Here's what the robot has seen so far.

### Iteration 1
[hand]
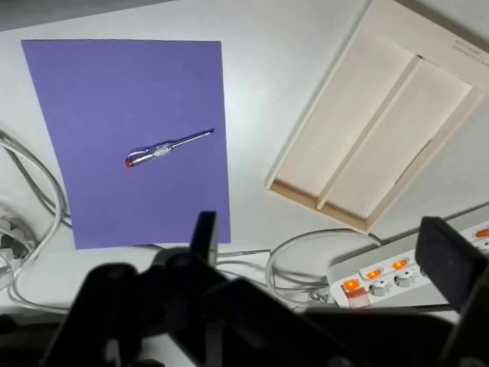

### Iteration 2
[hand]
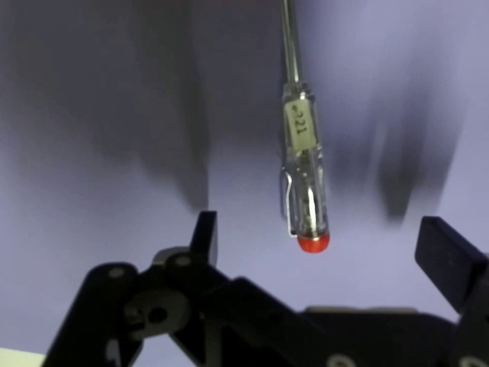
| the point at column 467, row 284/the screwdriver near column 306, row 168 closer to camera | The point at column 467, row 284. |
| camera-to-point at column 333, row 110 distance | 16.0cm. |
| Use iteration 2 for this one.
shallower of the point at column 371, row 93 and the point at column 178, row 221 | The point at column 371, row 93. |
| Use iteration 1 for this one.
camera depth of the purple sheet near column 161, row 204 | 60.2cm. |
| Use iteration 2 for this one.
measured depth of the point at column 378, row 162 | 16.9cm. |
